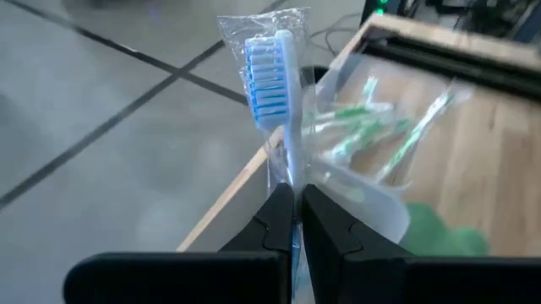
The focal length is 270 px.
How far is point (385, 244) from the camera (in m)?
0.062
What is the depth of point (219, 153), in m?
1.493
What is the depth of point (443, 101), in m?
0.327
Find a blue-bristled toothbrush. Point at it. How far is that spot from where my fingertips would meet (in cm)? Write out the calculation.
Where the fingertips would meet: pixel (297, 202), depth: about 11.0 cm
Blue-bristled toothbrush: pixel (275, 96), depth: about 9.1 cm
Ahead = object depth - fingertip depth = 9.1 - 11.0 = -1.9 cm
Right of the fingertips: about -0.9 cm
Down from the fingertips: about -3.8 cm
Total distance = sqrt(ahead^2 + right^2 + down^2) = sqrt((-1.9)^2 + (-0.9)^2 + (-3.8)^2) = 4.3 cm
